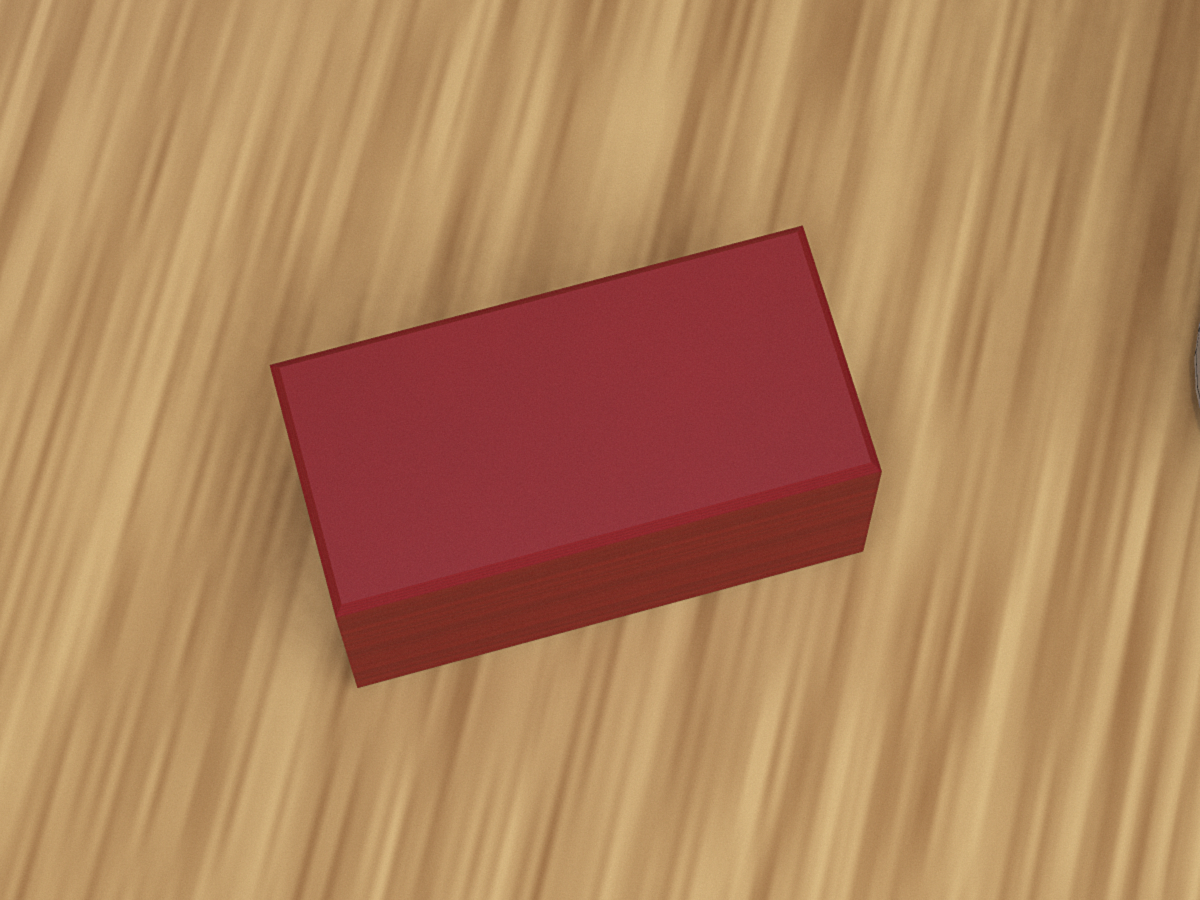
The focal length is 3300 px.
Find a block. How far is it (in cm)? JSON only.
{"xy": [580, 455], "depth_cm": 46.1}
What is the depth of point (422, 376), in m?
0.47
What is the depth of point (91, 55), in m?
0.53
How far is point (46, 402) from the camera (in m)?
0.51
